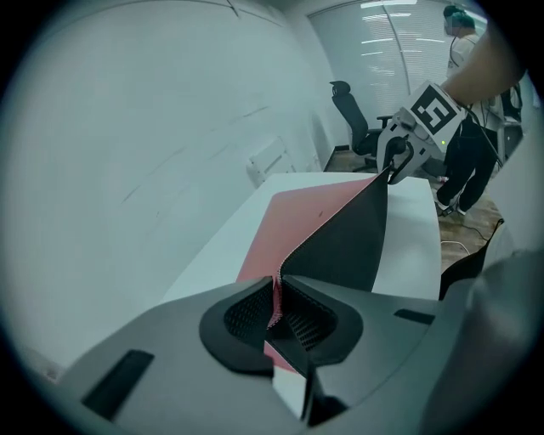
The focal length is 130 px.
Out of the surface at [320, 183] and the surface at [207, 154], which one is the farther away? the surface at [207, 154]
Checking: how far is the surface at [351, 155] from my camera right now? 179.8cm
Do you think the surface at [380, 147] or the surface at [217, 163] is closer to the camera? the surface at [380, 147]
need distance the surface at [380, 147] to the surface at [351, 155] 211.6cm
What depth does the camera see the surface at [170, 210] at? 42.9cm
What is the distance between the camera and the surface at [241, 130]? 62.7cm
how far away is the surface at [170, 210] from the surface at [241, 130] 54.8cm
